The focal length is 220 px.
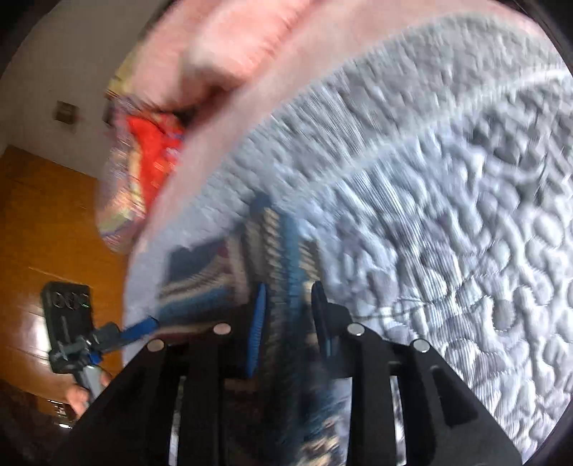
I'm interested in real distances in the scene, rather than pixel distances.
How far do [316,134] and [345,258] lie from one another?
0.453ft

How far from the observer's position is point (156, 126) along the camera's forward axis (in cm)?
61.7

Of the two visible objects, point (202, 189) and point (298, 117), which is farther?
point (202, 189)

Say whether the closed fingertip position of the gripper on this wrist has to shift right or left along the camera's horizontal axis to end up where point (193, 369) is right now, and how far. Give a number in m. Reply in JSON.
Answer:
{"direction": "left", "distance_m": 0.031}

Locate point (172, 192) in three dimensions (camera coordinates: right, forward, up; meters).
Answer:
(-0.326, 0.552, 0.120)

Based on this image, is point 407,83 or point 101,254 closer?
point 407,83

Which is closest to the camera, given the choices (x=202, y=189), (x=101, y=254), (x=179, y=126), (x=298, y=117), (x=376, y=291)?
(x=376, y=291)

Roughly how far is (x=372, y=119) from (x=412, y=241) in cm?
12.1

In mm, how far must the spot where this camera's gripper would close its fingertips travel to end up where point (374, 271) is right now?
62

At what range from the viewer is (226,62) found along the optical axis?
12.58 inches

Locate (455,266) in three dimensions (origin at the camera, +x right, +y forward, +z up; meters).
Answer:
(0.105, 0.108, -0.020)

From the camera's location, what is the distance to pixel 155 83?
0.472 meters

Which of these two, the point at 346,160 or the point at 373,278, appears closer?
the point at 373,278

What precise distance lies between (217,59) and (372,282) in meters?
0.457

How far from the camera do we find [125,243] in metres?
0.689

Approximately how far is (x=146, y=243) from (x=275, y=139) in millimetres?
638

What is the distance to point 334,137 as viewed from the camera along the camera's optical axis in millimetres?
201

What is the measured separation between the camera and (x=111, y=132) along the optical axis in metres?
0.526

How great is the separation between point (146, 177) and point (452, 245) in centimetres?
77.5

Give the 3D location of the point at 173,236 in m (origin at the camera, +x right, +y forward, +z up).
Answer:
(-0.256, 0.449, -0.004)

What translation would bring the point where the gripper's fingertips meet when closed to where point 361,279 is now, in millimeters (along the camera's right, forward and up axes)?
(51, 19, 5)

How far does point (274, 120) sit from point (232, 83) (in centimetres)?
19.4

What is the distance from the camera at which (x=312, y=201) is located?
0.658 feet

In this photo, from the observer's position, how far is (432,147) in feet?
0.434

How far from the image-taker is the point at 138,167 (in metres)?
0.591

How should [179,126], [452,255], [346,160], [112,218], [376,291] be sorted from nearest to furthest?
[452,255] < [376,291] < [346,160] < [112,218] < [179,126]

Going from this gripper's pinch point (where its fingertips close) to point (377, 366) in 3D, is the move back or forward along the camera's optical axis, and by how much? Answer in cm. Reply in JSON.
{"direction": "back", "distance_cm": 7.4}
